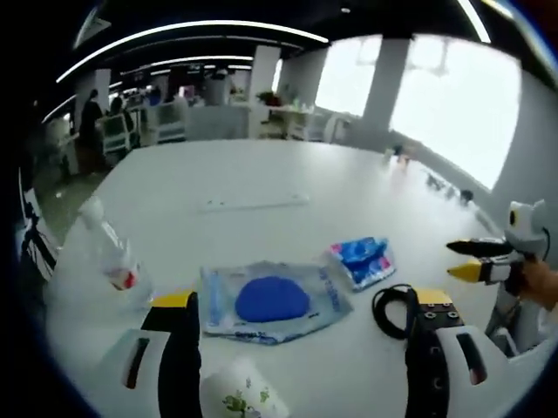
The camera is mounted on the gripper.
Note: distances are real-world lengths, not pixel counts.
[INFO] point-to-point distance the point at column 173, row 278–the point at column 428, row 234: 68.0 centimeters
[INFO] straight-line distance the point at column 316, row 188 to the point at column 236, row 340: 47.5 centimeters
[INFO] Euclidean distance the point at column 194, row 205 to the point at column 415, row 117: 267.2 centimeters
